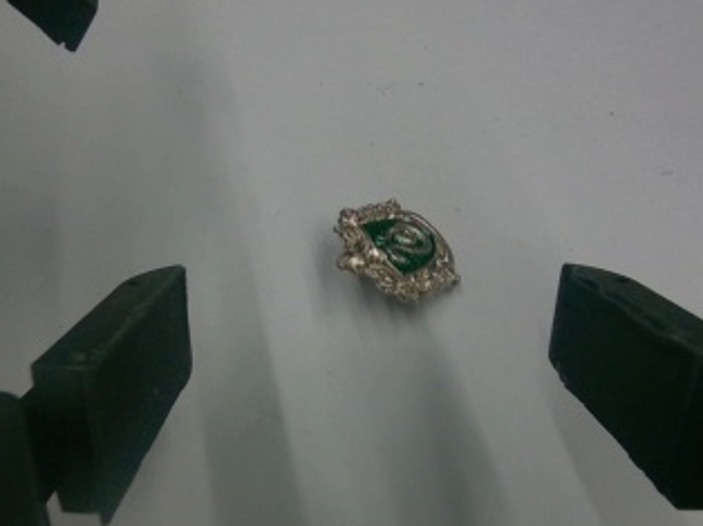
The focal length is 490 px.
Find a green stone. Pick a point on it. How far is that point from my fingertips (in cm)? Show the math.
Where the fingertips would meet: at (366, 292), depth ≈ 11.2 cm
Green stone: at (399, 236), depth ≈ 13.3 cm
Ahead = object depth - fingertip depth = 13.3 - 11.2 = 2.1 cm
Right of the fingertips ≈ 1.1 cm
Down from the fingertips ≈ -1.4 cm
Straight-line distance = √(ahead² + right² + down²) = √(2.1² + 1.1² + (-1.4)²) = 2.8 cm
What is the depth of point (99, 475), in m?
0.063
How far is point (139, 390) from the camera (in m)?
0.074
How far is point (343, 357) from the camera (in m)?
0.125
